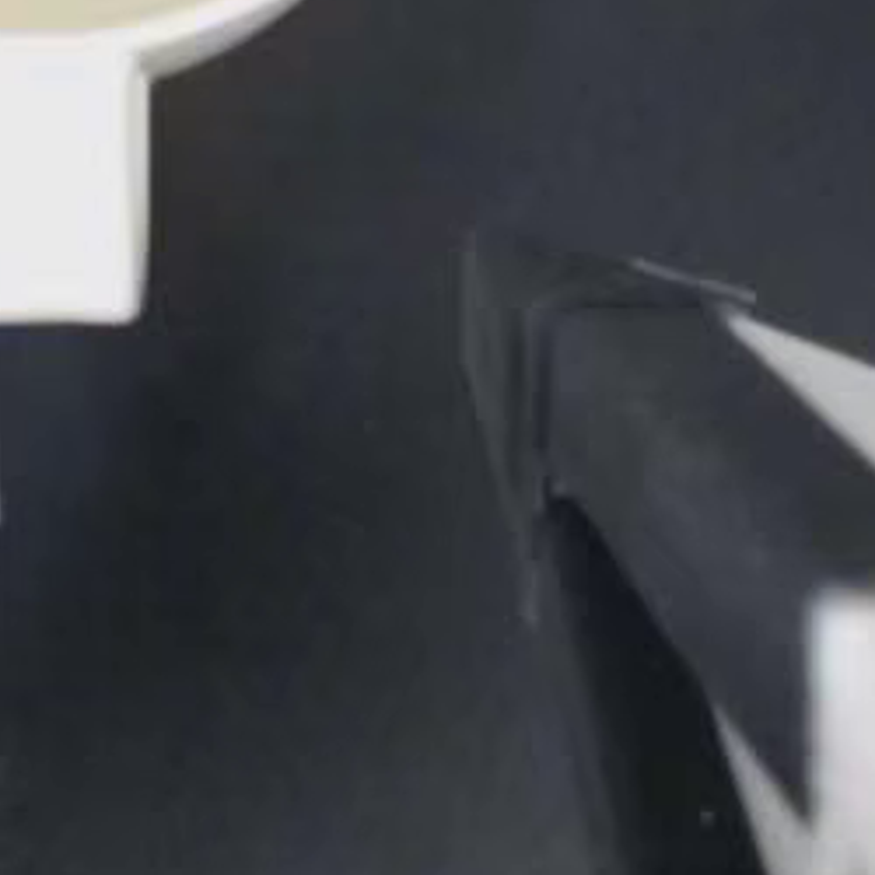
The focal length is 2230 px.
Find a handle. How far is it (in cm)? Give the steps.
Position in the image: (50, 113)
Edges: (52, 43), (52, 320)
Span in pixels = 320 - 43 = 277 px
Real span ~ 2.4 cm
Depth = focal length * real span / span in pixels = 2230 * 2.4 / 277 = 19.3 cm
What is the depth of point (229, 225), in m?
0.26
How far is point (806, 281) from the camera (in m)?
0.26
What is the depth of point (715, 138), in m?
0.26
